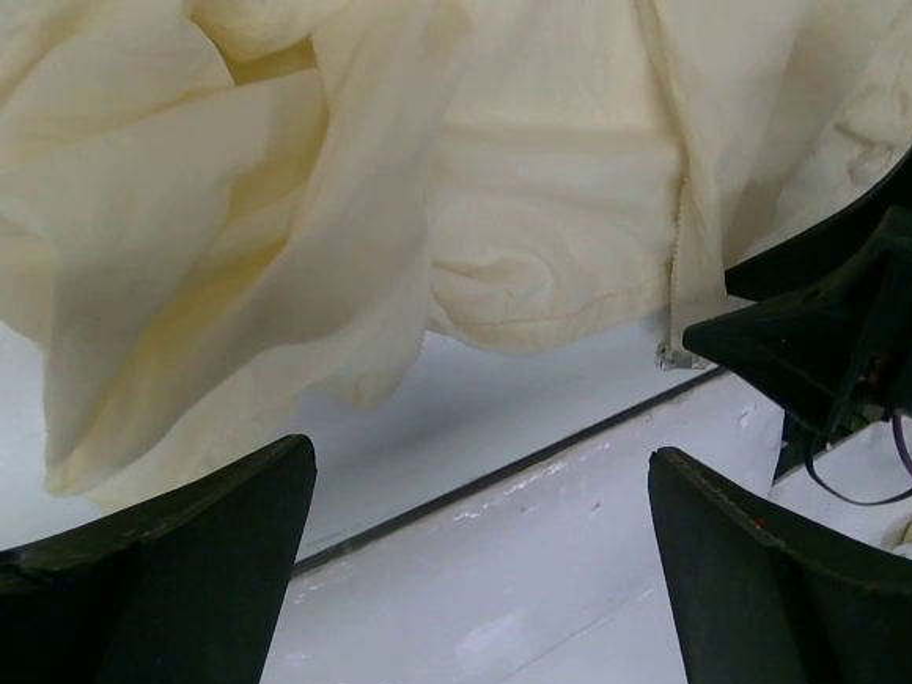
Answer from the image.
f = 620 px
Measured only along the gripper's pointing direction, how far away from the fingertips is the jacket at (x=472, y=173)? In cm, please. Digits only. 15
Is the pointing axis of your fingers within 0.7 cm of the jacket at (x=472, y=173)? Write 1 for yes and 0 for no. 0
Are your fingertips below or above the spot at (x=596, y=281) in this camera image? below
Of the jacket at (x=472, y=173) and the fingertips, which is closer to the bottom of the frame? the fingertips
